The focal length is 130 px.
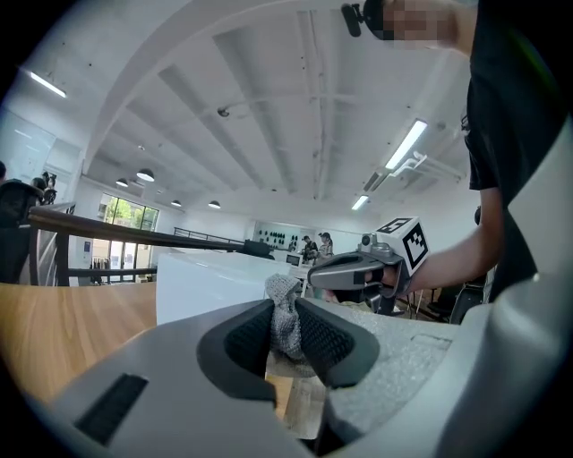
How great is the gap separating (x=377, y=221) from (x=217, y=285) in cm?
694.0

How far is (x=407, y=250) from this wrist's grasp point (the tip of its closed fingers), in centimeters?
16.3

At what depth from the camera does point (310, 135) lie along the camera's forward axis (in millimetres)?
2784

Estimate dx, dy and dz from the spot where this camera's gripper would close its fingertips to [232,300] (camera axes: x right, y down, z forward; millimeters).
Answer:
(-108, 79, 117)

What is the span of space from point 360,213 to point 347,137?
4.114 m

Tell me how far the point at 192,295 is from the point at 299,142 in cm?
374.8

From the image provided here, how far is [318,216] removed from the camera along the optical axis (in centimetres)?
606.8

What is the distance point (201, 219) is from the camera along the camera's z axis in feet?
20.857

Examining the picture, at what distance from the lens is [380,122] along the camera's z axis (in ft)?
6.040

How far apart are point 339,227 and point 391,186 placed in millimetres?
2853

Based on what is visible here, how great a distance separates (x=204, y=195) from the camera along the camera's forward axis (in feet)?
21.573

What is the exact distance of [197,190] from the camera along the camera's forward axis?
6455mm

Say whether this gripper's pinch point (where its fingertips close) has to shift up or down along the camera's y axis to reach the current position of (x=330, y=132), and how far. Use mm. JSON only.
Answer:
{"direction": "up", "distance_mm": 2065}

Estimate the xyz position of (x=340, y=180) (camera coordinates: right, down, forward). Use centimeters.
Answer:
(187.2, -168.6, 429.5)

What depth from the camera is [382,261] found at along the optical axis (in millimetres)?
161

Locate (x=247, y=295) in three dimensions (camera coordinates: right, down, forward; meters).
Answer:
(-0.070, 0.121, 0.227)

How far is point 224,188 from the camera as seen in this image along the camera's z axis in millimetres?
6418

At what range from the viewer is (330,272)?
17.5 centimetres

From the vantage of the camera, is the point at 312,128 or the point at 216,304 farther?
the point at 312,128

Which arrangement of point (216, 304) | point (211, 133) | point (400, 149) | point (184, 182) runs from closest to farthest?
1. point (216, 304)
2. point (400, 149)
3. point (211, 133)
4. point (184, 182)

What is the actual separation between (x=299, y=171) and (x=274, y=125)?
1.959 m

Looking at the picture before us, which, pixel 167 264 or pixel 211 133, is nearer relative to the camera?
pixel 167 264

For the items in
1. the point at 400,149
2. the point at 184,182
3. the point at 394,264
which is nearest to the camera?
the point at 394,264

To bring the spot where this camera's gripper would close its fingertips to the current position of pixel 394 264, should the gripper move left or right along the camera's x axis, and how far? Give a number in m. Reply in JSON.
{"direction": "right", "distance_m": 0.144}

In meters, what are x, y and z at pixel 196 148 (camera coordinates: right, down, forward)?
(-3.076, -2.782, 3.762)

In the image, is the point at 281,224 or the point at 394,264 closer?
the point at 394,264

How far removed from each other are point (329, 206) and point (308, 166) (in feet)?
8.329
